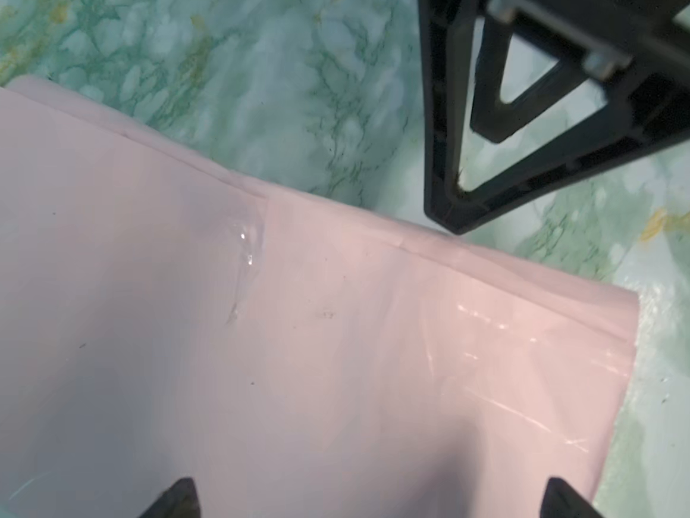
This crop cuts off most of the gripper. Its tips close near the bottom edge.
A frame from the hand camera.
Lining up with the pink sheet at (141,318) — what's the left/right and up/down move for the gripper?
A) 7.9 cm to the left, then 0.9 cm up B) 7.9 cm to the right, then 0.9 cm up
A
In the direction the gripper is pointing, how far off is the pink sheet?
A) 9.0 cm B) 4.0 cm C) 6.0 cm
C
